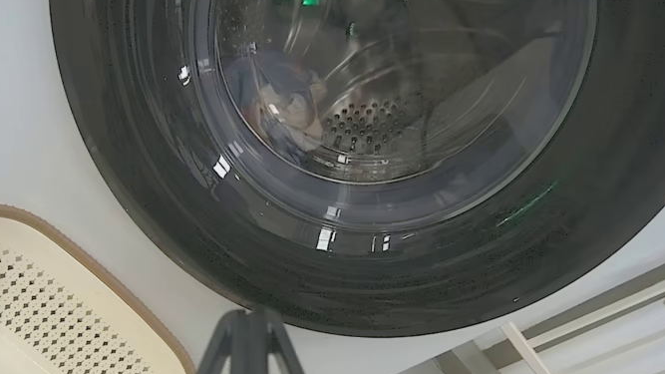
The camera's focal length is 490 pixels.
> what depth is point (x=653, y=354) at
147.2 centimetres
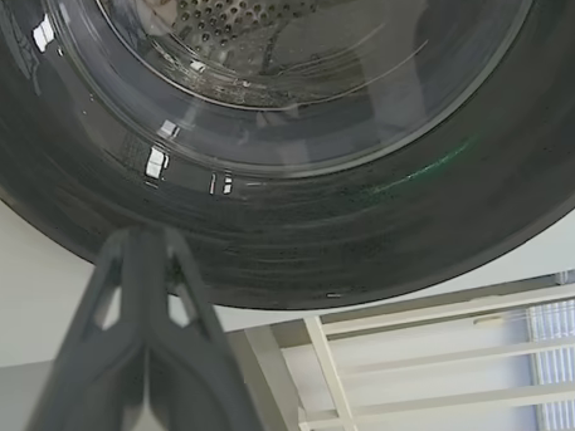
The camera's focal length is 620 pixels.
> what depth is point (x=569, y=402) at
168.5 centimetres
